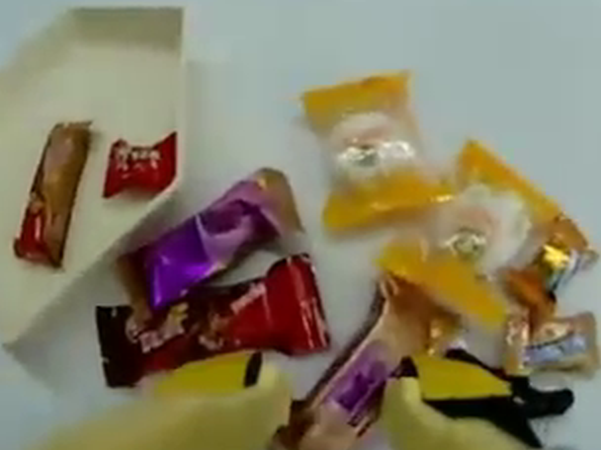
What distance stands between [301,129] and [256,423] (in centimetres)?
13.9

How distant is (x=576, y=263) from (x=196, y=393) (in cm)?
14.2

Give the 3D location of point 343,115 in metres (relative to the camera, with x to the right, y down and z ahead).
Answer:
(0.018, -0.048, 0.178)

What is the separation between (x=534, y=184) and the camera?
0.530ft

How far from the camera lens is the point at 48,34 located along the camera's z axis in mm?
231

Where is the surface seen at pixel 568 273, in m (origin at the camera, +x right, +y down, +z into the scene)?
(0.103, 0.022, 0.137)

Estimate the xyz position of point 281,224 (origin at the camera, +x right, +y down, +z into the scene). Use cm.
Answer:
(-0.7, 0.0, 15.5)

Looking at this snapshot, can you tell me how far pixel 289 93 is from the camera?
0.669ft

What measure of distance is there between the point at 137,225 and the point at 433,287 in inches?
4.42

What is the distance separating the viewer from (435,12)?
209 mm

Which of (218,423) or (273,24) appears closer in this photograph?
(218,423)

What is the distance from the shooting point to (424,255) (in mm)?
145

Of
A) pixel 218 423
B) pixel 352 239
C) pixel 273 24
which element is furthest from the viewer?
pixel 273 24

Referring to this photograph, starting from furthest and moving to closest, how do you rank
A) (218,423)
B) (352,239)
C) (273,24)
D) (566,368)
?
(273,24)
(352,239)
(566,368)
(218,423)

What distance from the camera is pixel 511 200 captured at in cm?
14.5

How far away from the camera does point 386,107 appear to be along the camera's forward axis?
0.174 metres

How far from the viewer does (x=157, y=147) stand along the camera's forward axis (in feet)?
0.598

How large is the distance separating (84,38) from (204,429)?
266 mm

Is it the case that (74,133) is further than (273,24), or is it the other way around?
(273,24)

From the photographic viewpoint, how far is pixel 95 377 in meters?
0.167

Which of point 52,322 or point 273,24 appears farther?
point 273,24

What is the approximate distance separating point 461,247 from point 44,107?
26.2 centimetres

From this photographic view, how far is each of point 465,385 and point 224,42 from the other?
0.723 ft
